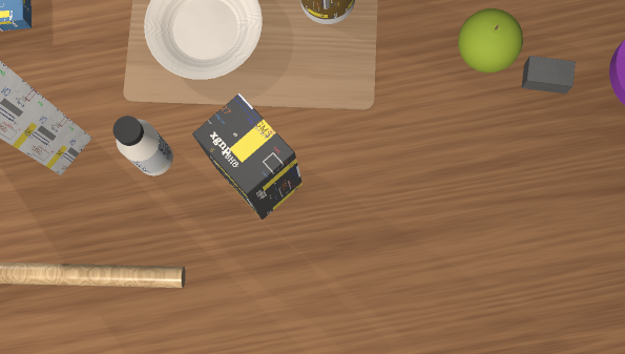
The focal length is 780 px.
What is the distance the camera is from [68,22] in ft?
3.261

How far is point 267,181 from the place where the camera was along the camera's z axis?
793 mm

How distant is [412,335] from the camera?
0.896 m

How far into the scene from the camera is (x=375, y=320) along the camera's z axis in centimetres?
90.1

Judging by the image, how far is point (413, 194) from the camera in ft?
3.054

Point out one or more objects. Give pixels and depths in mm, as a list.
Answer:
- plate (203, 23): 981 mm
- block (548, 75): 924 mm

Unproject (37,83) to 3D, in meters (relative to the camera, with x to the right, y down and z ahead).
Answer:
(-0.346, -0.118, 0.978)

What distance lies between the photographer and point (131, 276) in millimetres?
896

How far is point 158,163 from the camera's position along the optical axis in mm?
906

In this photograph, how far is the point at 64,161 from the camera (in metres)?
0.935

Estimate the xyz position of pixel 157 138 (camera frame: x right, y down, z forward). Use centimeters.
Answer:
(-17.3, -4.3, 86.8)

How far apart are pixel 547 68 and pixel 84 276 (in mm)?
594
